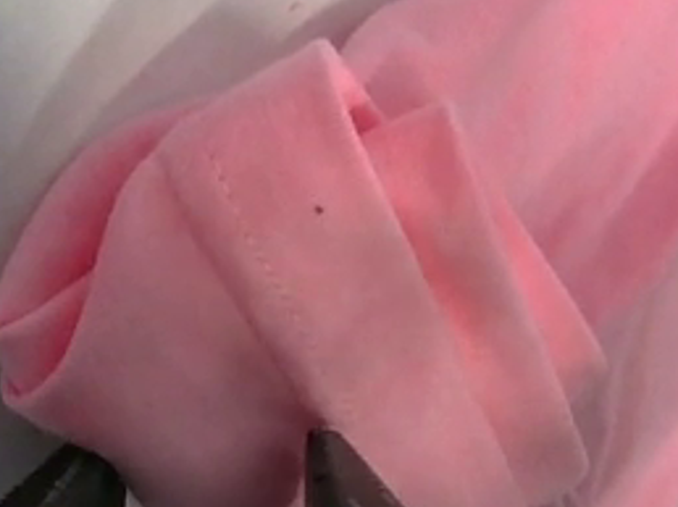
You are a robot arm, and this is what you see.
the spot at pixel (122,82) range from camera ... 134 mm.
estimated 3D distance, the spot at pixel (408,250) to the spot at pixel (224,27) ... 40 mm.
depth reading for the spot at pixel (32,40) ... 123 mm.
